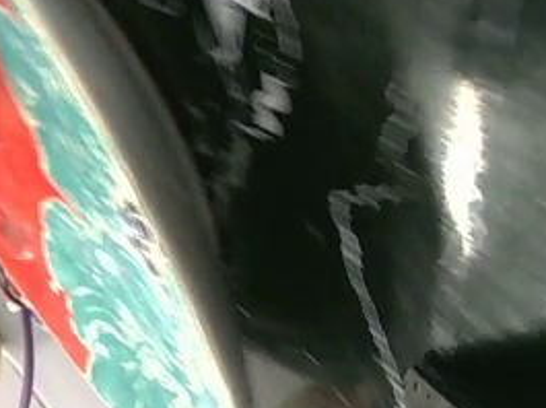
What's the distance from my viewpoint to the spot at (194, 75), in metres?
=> The spot at (194, 75) sits about 0.16m away.
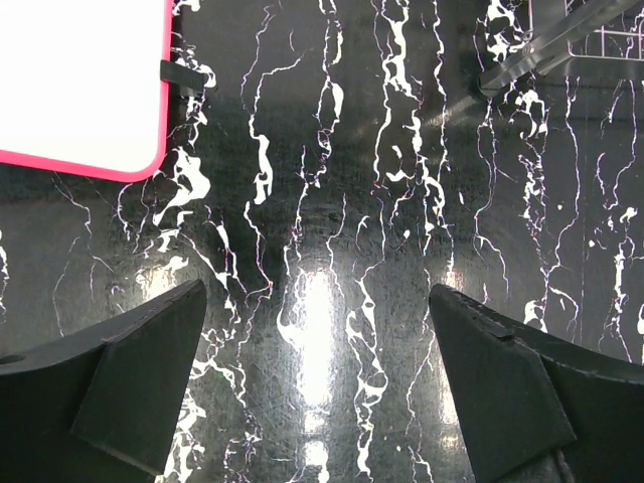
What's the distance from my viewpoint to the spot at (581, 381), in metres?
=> The spot at (581, 381) sits about 0.07m away.
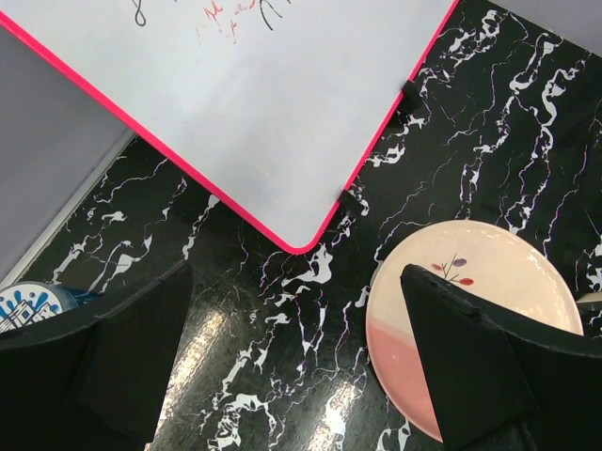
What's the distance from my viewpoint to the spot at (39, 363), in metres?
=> The spot at (39, 363) sits about 0.06m away.
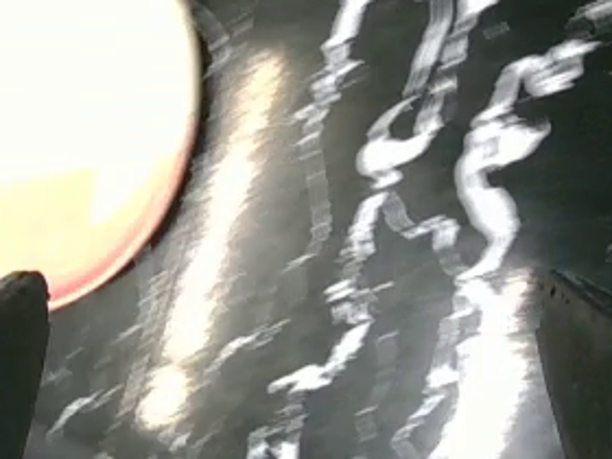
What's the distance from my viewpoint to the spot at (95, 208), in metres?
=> The spot at (95, 208) sits about 0.38m away.
